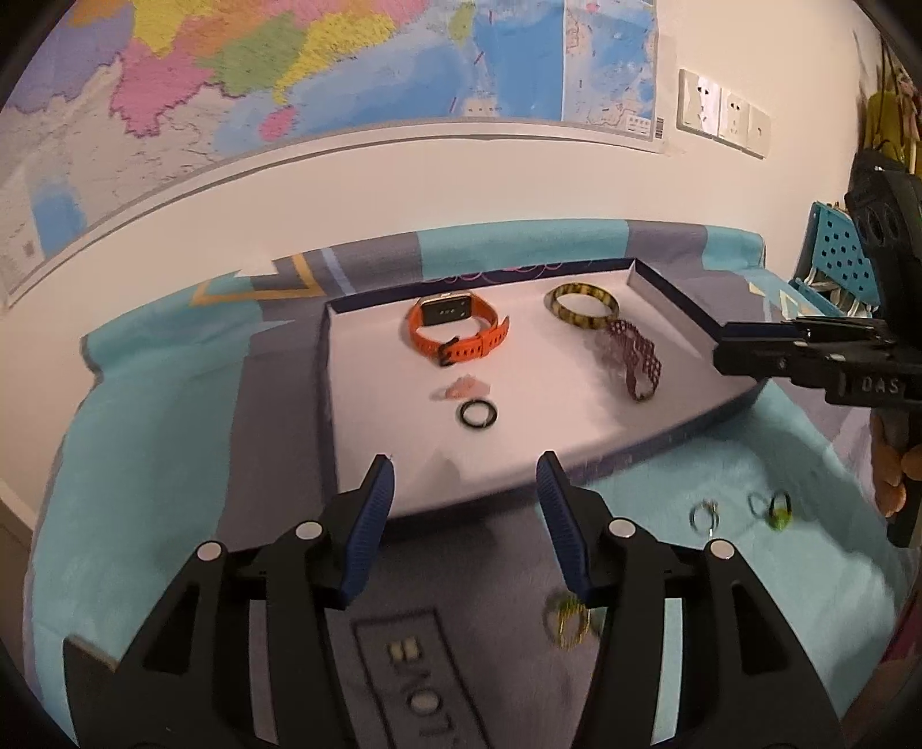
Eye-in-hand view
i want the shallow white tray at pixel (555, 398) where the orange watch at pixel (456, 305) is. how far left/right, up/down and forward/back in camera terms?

64 millimetres left; 68 millimetres up; 50 millimetres forward

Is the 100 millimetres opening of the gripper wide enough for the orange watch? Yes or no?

yes

